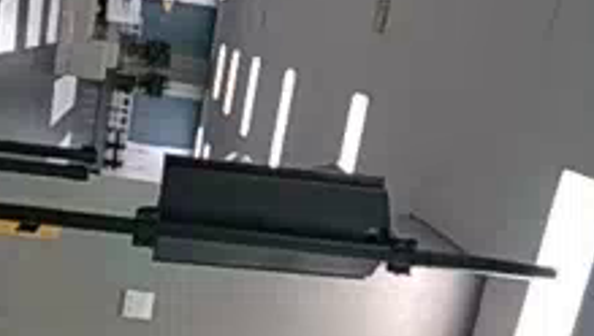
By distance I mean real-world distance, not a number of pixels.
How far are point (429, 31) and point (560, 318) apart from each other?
183.8 centimetres

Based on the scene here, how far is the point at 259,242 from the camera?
1.69 meters

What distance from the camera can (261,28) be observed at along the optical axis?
27.263ft

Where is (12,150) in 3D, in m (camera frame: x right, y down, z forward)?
(-1.268, -0.077, 2.457)

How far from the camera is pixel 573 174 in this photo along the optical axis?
2.34 m

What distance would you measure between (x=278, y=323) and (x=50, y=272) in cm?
98.3

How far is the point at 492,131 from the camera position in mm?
2863

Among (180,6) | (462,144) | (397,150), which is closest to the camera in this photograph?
(462,144)

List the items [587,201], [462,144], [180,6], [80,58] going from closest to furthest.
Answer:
[587,201]
[462,144]
[80,58]
[180,6]

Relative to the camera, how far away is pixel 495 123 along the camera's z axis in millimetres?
2856

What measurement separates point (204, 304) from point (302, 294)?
0.42m

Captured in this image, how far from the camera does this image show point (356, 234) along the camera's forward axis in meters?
1.81

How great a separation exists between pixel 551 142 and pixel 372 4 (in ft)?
7.57

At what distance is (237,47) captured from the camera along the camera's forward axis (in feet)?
28.07

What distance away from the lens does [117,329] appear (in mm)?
2391

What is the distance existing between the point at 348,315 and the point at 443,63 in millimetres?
1538

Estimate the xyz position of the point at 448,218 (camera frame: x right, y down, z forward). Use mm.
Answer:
(747, 251, 3122)

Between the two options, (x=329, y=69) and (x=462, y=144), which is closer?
(x=462, y=144)

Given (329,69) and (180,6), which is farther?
(180,6)

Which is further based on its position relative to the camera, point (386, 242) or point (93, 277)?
point (93, 277)

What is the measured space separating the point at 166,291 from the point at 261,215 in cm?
87.8

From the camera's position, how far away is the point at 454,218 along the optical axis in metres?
3.09

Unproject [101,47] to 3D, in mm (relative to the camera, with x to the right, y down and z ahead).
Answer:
(-2312, -1433, 6659)
